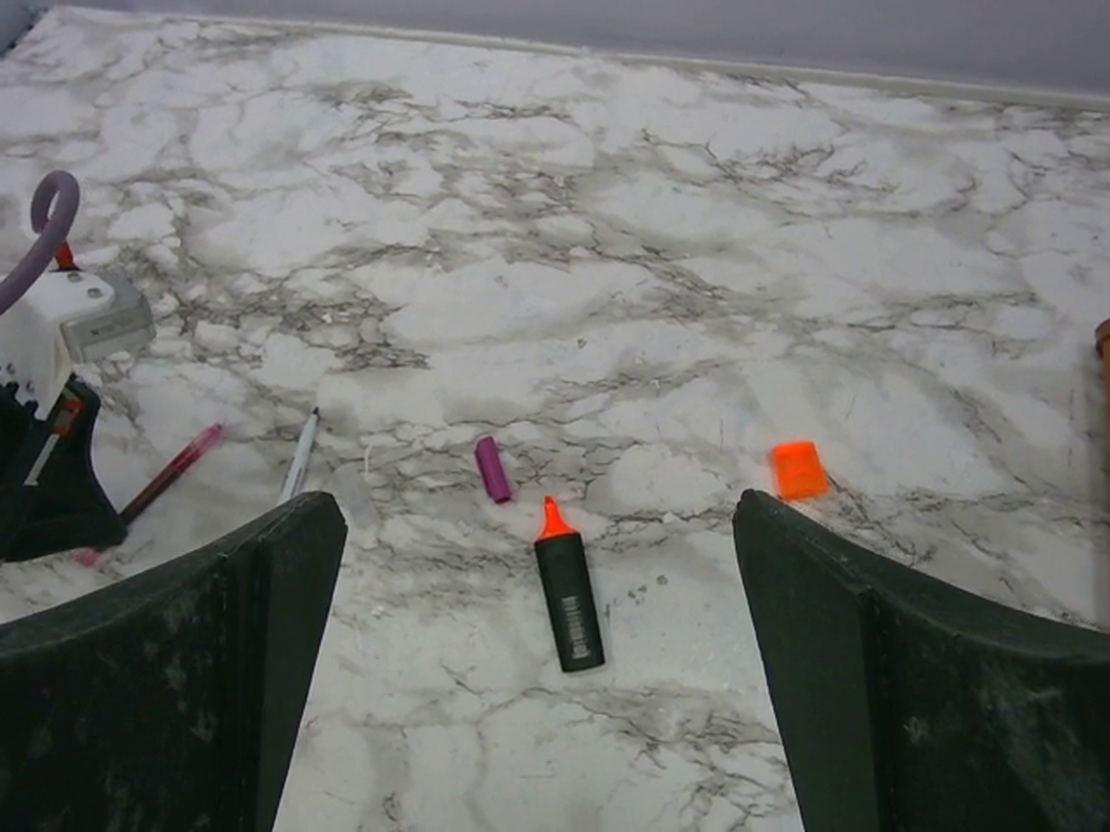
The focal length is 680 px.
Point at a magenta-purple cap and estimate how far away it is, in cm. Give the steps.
Location: (495, 481)
Endpoints: (482, 439), (502, 502)
Size in pixels = √((502 - 482)² + (502 - 439)²) = 66 px
Real size ≈ 4.2 cm
Distance = focal length × real size / size in pixels = 680 × 4.2 / 66 = 43.3 cm
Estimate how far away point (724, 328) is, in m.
0.457
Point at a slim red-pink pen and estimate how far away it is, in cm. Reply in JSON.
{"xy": [214, 432], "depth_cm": 45.5}
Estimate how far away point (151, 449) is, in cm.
45.4
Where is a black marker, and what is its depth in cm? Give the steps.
Location: (561, 553)
Endpoints: (548, 496), (585, 667)
Size in pixels = √((585 - 548)² + (667 - 496)²) = 175 px
Real size ≈ 9.9 cm
Distance = focal length × real size / size in pixels = 680 × 9.9 / 175 = 38.5 cm
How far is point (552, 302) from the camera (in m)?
0.478
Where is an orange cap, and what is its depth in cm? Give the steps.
Location: (800, 475)
Endpoints: (792, 443), (806, 497)
Size in pixels = √((806 - 792)² + (497 - 443)²) = 56 px
Real size ≈ 3.2 cm
Distance = focal length × real size / size in pixels = 680 × 3.2 / 56 = 38.9 cm
